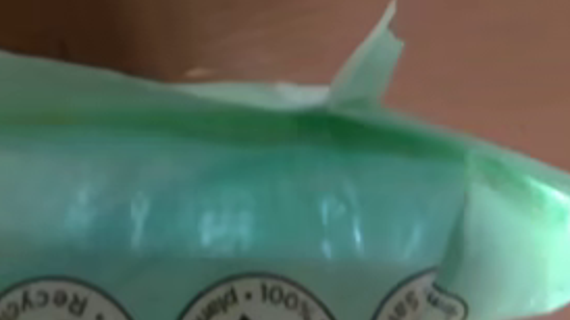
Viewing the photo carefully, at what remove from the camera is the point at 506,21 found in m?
0.220

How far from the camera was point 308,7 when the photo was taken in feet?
0.655

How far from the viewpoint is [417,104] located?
215 millimetres

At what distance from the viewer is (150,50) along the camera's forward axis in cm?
18.7

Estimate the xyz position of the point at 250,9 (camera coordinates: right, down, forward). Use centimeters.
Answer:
(-1.0, -4.4, 19.4)

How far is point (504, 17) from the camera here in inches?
8.65

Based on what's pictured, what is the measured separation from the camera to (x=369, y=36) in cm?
20.7

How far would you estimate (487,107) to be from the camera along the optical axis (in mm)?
222

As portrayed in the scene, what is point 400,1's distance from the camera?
0.683ft

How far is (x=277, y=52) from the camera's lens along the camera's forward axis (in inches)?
7.84

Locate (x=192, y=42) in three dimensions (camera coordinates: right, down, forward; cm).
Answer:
(-2.7, -3.4, 19.1)
